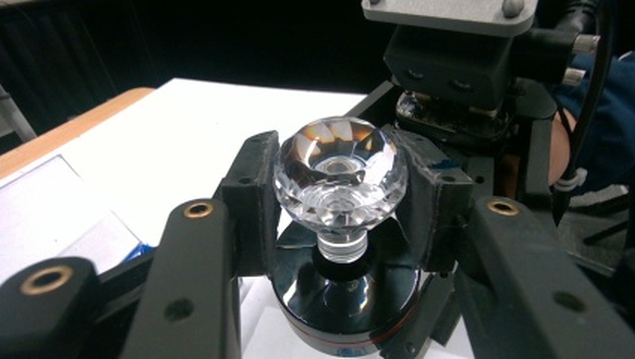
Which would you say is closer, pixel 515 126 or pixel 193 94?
pixel 515 126

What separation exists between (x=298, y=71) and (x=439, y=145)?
94.8 cm

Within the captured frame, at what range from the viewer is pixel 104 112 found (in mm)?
509

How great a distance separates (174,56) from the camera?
1.269 m

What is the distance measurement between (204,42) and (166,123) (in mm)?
857

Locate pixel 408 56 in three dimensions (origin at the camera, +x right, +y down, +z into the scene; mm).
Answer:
(32, -45, 117)

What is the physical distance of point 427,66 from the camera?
11.5cm

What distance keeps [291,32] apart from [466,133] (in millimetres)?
953

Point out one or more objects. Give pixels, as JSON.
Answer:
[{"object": "faceted clear crystal knob", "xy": [340, 172]}]

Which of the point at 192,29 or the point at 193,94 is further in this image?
the point at 192,29

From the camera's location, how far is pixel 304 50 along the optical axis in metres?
0.983

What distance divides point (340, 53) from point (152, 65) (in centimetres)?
81.0

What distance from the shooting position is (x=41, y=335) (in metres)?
0.046

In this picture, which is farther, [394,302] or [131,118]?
[131,118]

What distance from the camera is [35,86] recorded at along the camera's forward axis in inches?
67.79

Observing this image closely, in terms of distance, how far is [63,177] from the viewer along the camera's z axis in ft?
0.696

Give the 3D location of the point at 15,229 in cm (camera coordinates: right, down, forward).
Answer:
(-18.3, 3.0, 19.5)

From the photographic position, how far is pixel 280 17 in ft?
3.175
